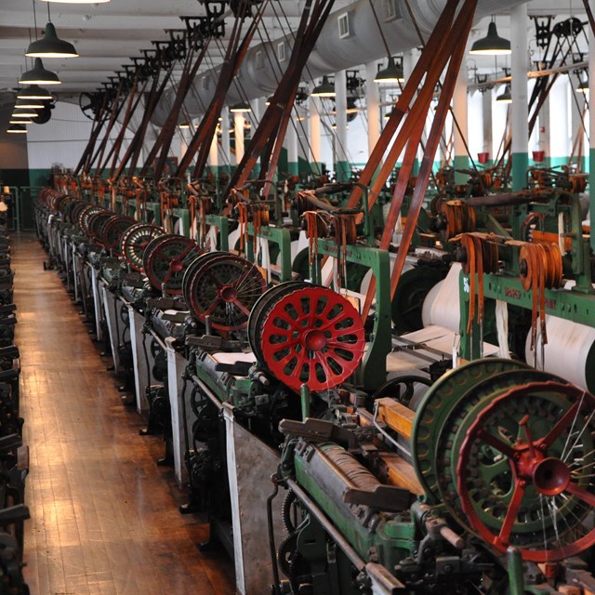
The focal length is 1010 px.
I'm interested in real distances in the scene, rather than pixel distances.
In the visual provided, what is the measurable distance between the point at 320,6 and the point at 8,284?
3171mm

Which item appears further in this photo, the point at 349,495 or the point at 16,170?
the point at 16,170

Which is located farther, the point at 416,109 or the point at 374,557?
the point at 416,109

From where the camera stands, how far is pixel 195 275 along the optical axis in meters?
5.57

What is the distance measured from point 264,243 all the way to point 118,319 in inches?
143

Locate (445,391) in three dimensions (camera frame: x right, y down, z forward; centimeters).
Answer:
(39, 25, 268)

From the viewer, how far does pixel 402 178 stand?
6047 mm

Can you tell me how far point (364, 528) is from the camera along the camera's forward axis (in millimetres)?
2865

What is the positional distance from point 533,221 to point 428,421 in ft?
7.82

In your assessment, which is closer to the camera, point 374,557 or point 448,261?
point 374,557

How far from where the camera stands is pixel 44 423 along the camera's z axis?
315 inches

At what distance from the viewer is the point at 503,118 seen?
97.7ft

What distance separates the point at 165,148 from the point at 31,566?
808cm

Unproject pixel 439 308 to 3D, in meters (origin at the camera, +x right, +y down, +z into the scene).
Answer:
(0.92, 0.07, 6.57)

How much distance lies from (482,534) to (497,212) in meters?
7.02

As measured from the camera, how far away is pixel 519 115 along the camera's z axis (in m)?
11.7

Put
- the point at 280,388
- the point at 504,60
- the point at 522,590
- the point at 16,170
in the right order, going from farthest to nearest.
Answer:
the point at 16,170 > the point at 504,60 > the point at 280,388 > the point at 522,590

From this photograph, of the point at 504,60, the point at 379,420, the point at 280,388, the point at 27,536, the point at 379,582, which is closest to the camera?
the point at 379,582

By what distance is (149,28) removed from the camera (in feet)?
50.5

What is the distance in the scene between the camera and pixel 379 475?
3350 mm

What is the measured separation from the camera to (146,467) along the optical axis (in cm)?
684

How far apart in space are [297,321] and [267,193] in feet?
14.5

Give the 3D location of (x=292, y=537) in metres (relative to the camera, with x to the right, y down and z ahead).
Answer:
(-0.02, 0.91, 3.84)
